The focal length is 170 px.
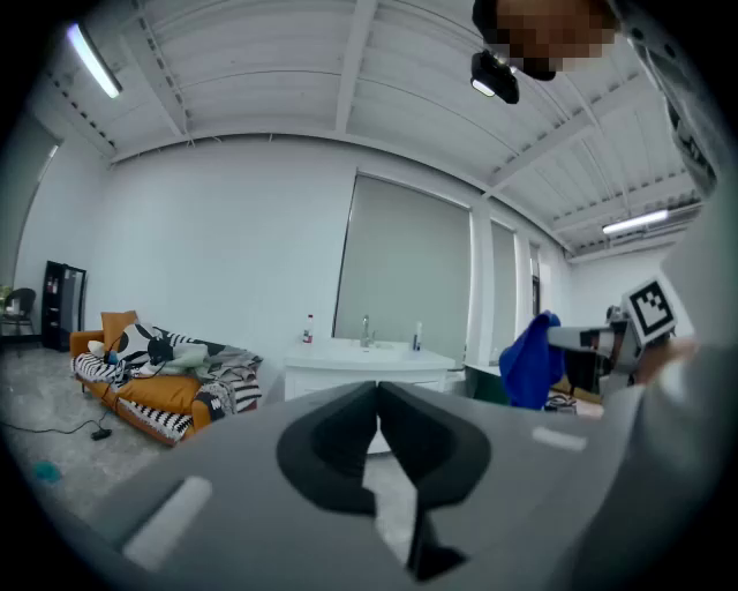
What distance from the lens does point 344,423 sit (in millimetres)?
71

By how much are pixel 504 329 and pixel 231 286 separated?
310.9cm

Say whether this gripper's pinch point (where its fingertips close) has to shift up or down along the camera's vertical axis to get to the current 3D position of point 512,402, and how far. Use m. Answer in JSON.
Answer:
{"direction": "down", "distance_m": 0.107}

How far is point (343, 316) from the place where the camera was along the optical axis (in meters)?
1.524

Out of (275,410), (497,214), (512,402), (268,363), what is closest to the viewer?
(275,410)

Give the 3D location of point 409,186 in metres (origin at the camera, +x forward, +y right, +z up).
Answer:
(1.804, 0.422, 1.266)

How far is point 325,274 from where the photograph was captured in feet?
4.464

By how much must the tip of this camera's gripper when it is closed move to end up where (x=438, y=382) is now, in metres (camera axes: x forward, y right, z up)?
(0.923, 0.419, -0.520)

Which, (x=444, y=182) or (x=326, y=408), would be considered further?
(x=444, y=182)

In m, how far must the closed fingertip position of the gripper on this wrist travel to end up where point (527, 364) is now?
0.229

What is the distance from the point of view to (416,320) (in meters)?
1.717

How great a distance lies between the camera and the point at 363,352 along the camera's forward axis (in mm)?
1113

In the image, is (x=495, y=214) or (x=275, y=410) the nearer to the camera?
(x=275, y=410)

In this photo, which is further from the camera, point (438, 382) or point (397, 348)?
point (397, 348)

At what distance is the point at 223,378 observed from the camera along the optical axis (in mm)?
737

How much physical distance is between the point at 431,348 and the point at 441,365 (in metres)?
0.785

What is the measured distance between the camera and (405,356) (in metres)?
1.111

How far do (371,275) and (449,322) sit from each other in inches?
39.74

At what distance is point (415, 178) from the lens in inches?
67.12

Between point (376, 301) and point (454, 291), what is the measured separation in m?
0.948

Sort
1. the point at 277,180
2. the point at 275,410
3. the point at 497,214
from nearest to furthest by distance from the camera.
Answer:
the point at 275,410
the point at 277,180
the point at 497,214

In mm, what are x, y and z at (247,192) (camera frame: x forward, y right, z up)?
(1221, -1129, 925)

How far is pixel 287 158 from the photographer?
132.9 cm

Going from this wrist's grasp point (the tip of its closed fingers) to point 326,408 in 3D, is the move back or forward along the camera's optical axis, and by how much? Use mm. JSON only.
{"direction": "back", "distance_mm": 42}

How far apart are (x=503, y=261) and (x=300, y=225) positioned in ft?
8.569

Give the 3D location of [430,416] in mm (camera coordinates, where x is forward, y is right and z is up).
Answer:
(64, 25, -52)

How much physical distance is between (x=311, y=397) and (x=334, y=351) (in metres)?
1.025
